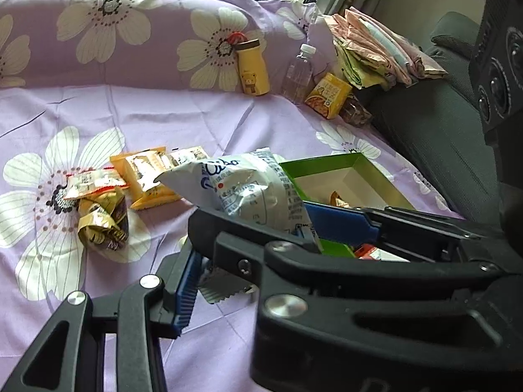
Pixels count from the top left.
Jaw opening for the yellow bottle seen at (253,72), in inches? About 2.7 inches.
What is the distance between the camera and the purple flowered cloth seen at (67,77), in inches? About 16.2 inches.
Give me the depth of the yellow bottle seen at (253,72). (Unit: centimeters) About 60.5 centimeters.
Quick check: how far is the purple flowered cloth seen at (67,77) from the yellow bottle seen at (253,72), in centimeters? About 44.2 centimeters.
